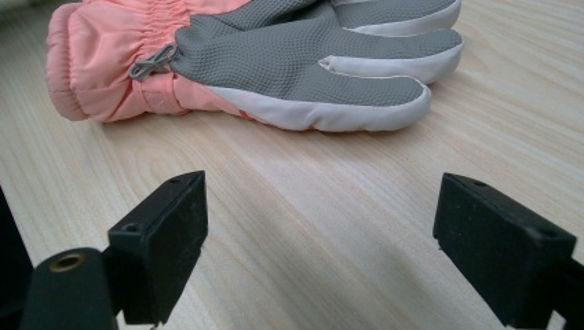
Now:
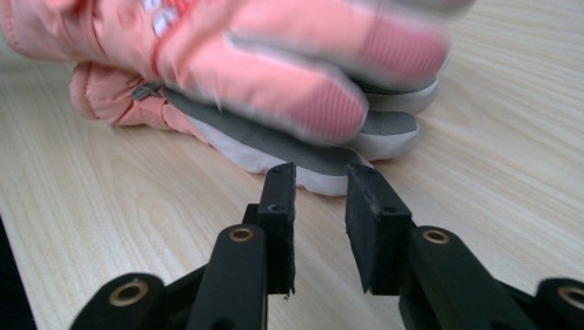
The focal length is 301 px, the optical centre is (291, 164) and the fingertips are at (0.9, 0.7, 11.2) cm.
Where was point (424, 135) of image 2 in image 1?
[446, 85]
